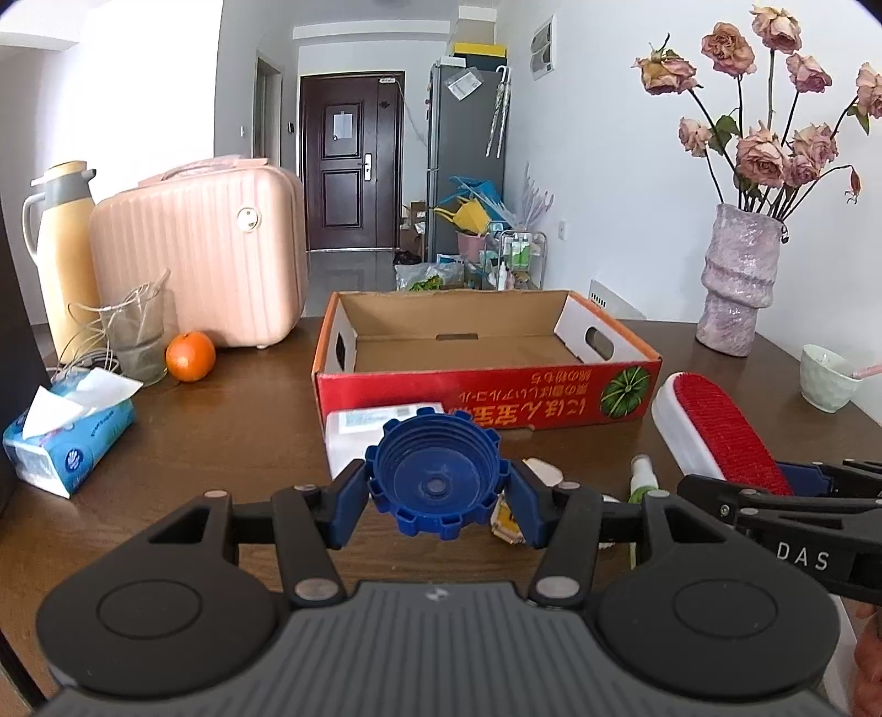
Toward the cardboard box at (387,347), the blue cap at (436,469) must move in the image in this vertical direction: up.
Pushing the blue cap at (436,469) to the cardboard box at (387,347) moves it, in depth from the camera, farther
